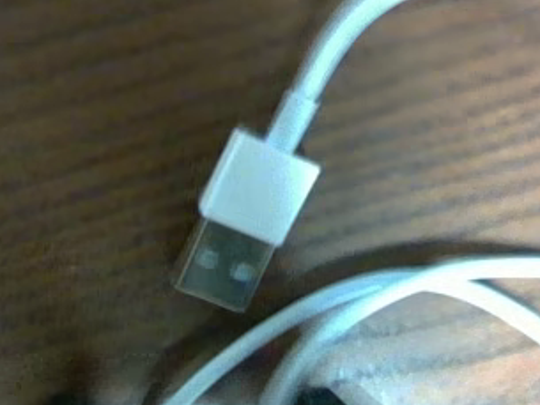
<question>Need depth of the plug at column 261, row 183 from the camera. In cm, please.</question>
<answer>~8.8 cm</answer>
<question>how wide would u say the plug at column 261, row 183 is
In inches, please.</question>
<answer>~0.6 in</answer>
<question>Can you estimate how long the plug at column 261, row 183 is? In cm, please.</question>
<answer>~2.6 cm</answer>
